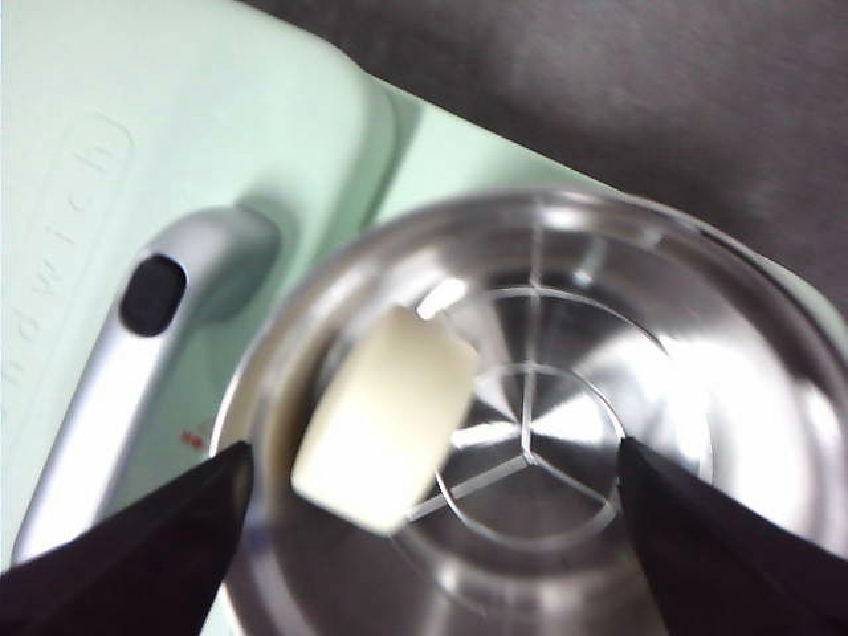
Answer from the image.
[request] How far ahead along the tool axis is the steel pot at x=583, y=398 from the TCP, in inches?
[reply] 2.3 inches
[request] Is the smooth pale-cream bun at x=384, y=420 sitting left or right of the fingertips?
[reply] Left
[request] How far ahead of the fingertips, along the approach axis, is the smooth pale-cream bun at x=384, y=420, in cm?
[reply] 2.7 centimetres
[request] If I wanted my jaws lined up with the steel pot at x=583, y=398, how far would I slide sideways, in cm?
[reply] Right: 4.5 centimetres
